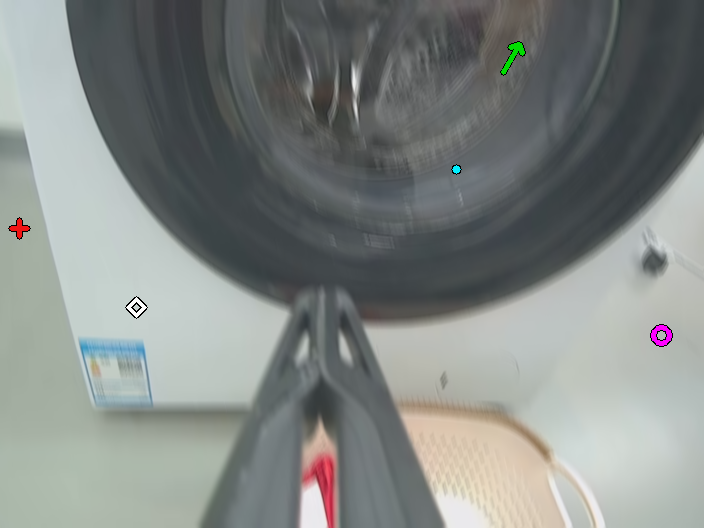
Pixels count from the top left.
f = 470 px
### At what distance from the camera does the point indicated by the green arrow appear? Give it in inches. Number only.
15.7

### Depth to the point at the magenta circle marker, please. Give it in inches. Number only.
38.0

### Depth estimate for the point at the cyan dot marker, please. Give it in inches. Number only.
17.8

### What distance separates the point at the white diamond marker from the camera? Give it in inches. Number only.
17.9

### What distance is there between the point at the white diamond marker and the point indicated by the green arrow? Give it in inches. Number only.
16.8

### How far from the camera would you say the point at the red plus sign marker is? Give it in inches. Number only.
32.8

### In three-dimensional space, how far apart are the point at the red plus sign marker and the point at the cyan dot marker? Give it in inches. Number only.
32.6

